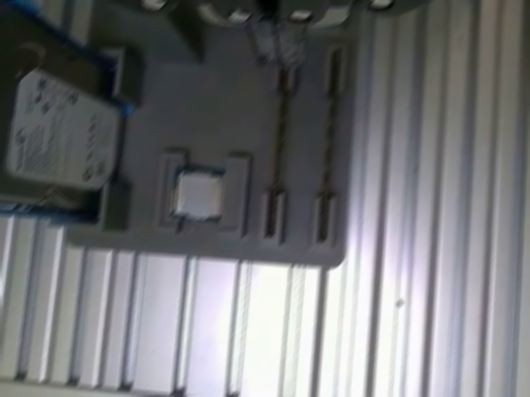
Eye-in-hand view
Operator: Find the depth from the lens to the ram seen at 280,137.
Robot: 365 millimetres.
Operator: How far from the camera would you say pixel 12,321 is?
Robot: 395 millimetres.
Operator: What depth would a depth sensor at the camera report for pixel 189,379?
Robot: 373 millimetres.
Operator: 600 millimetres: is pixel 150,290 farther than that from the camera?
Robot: No.
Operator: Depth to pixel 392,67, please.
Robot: 372 millimetres.
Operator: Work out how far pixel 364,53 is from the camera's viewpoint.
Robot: 375 millimetres.
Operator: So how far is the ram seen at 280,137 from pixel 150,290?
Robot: 149 millimetres.
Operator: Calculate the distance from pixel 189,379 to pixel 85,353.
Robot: 80 millimetres.
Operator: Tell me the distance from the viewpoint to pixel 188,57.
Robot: 372 millimetres.
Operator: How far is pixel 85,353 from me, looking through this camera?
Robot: 385 millimetres.
